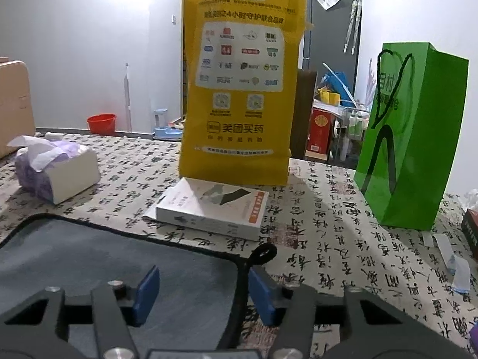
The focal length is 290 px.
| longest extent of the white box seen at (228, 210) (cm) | 13 |
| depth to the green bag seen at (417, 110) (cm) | 28 |
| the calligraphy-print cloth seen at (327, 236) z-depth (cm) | 35 |
